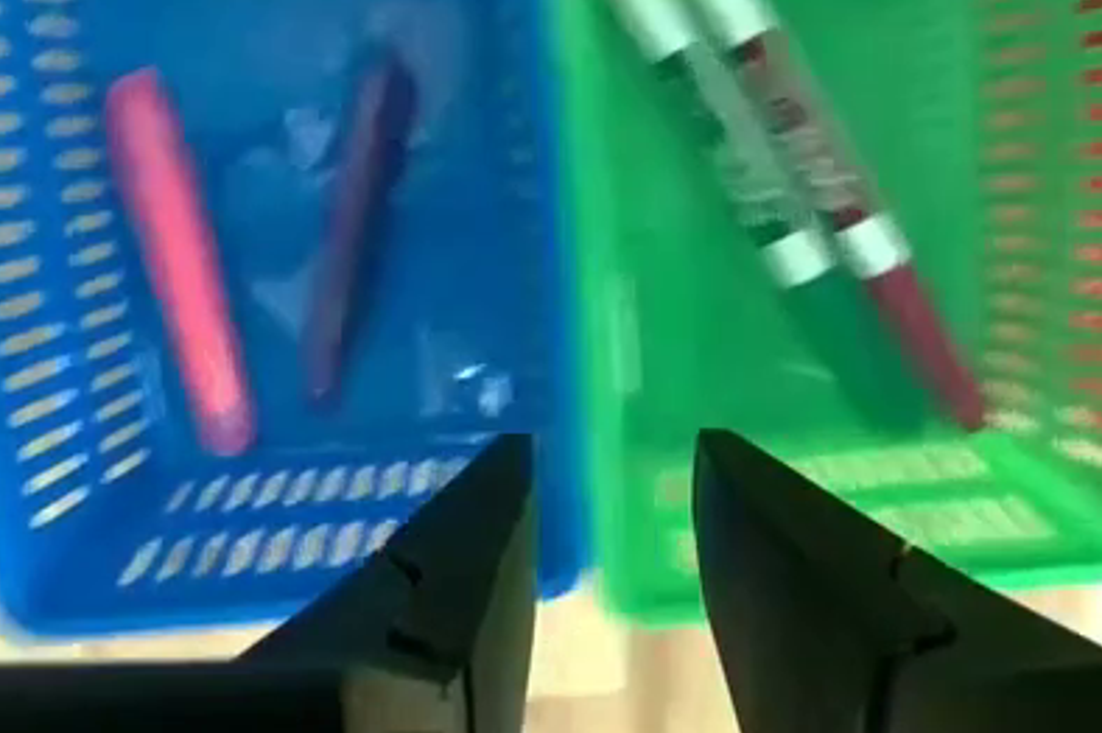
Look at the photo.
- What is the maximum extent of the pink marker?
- Somewhere around 3.5 inches.
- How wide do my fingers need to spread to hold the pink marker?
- Roughly 0.6 inches.
